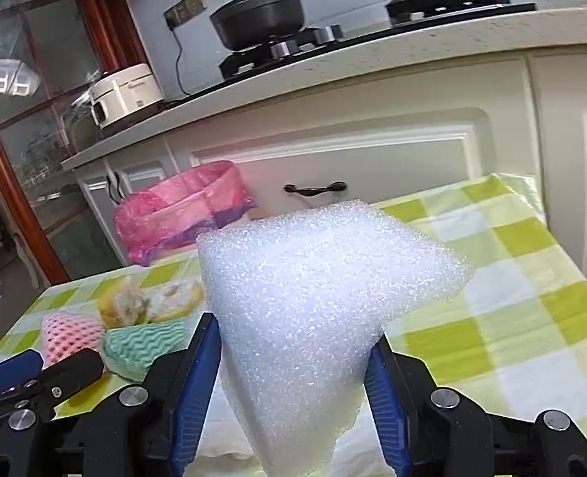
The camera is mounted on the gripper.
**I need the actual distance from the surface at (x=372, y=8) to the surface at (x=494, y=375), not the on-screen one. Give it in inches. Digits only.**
40.5

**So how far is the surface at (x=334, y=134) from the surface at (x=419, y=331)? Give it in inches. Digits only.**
14.8

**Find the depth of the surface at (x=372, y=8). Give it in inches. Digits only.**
36.5

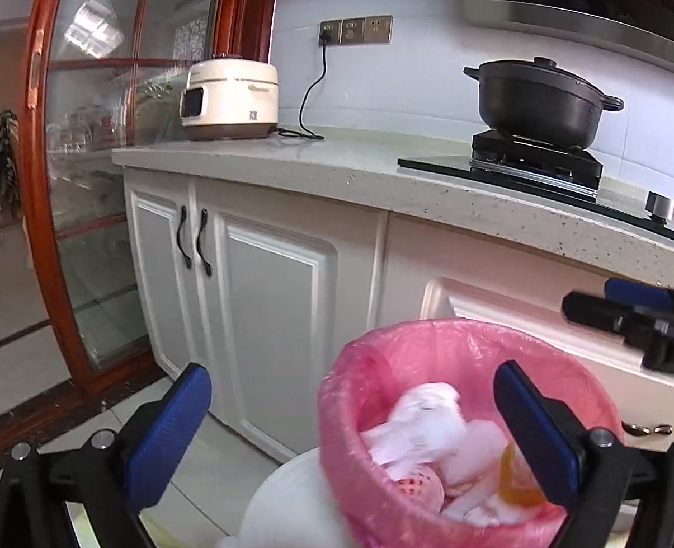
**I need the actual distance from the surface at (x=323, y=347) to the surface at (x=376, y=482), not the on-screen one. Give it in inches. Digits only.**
14.0

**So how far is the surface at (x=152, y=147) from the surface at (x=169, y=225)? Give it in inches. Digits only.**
10.3

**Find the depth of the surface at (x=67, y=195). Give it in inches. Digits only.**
30.6

